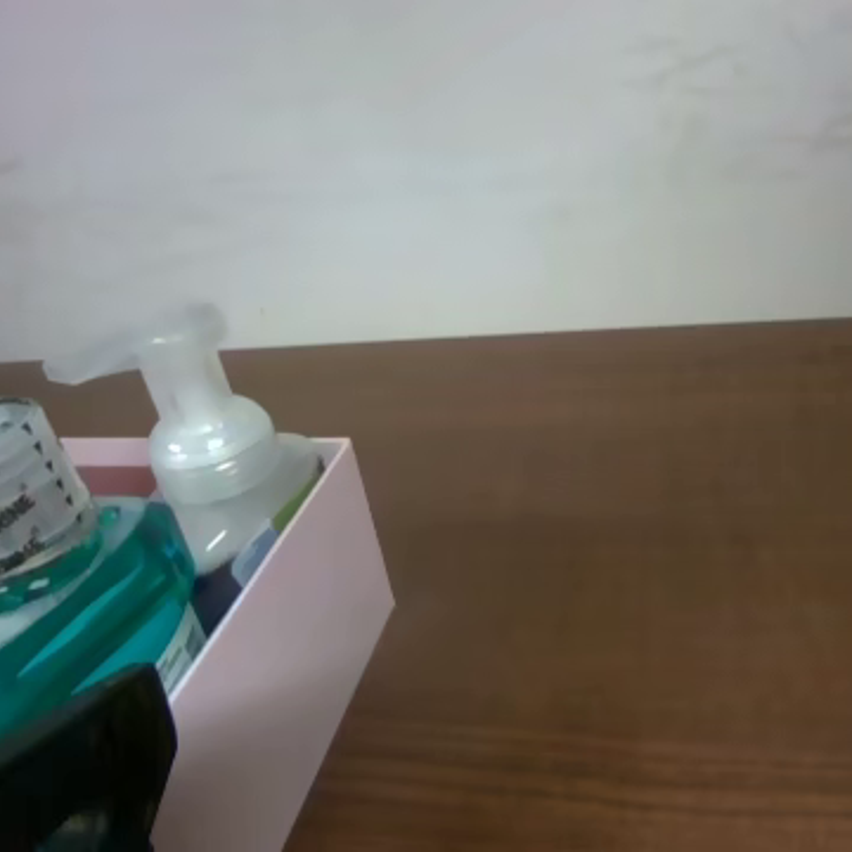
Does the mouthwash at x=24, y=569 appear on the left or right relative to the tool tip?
left
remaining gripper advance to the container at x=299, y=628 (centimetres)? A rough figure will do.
15 cm
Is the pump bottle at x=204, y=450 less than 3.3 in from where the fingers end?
no
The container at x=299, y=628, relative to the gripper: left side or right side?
left
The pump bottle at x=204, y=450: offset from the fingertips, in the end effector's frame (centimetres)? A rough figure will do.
left: 11 cm, down: 4 cm and forward: 16 cm
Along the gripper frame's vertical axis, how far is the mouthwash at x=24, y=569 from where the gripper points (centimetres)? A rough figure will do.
down: 3 cm
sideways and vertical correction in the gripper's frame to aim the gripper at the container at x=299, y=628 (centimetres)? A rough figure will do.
left: 9 cm and down: 11 cm
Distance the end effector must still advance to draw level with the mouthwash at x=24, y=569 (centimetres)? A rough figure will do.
7 cm
